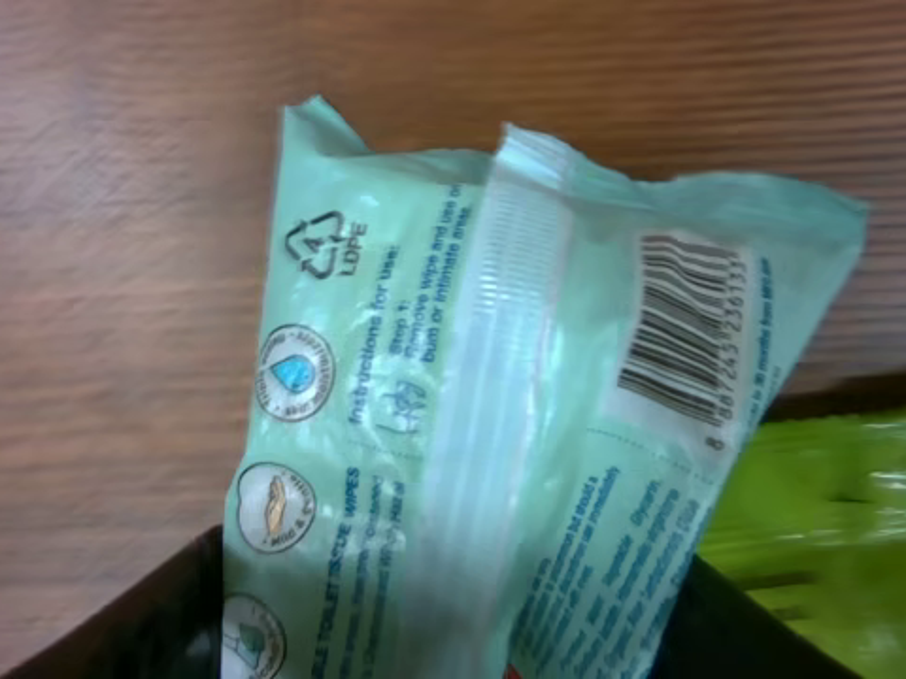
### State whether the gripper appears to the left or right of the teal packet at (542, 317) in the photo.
left

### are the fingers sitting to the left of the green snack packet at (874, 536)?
Yes.

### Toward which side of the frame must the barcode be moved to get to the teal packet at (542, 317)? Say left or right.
left

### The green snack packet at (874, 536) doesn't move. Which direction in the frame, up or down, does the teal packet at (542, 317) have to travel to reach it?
down

